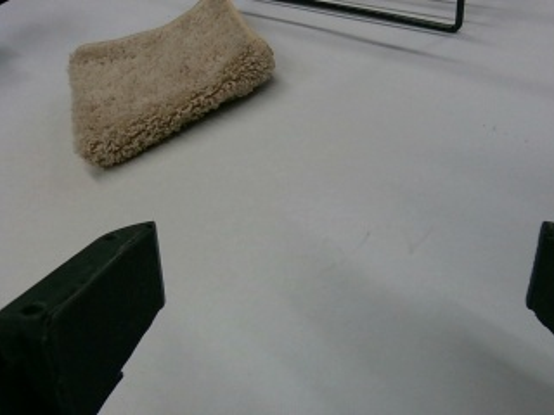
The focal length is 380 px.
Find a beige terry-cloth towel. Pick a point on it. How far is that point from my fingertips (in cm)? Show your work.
Where the fingertips would meet: at (339, 229), depth ≈ 11.2 cm
Beige terry-cloth towel: at (154, 76), depth ≈ 24.5 cm
Forward = object depth - fingertip depth = 24.5 - 11.2 = 13.3 cm
Right of the fingertips ≈ -11.0 cm
Down from the fingertips ≈ -9.2 cm
Total distance = √(forward² + right² + down²) = √(13.3² + (-11.0)² + (-9.2)²) = 19.6 cm
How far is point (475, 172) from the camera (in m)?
0.163
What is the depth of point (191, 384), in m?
0.134
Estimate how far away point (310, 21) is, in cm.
27.6
